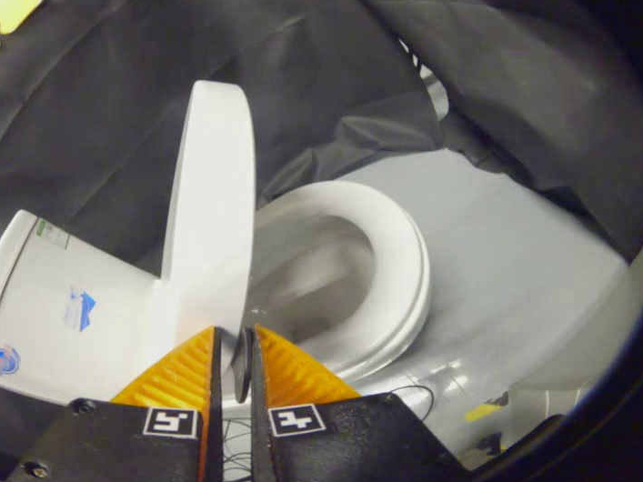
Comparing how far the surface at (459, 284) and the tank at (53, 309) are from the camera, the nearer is the tank at (53, 309).
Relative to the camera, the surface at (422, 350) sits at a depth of 22.1 inches.
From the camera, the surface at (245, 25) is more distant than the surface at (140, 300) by 4.2 inches.
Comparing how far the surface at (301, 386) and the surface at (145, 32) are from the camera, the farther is the surface at (145, 32).
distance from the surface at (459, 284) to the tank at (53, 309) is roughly 30.7 inches
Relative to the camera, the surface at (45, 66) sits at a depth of 14.5 inches.
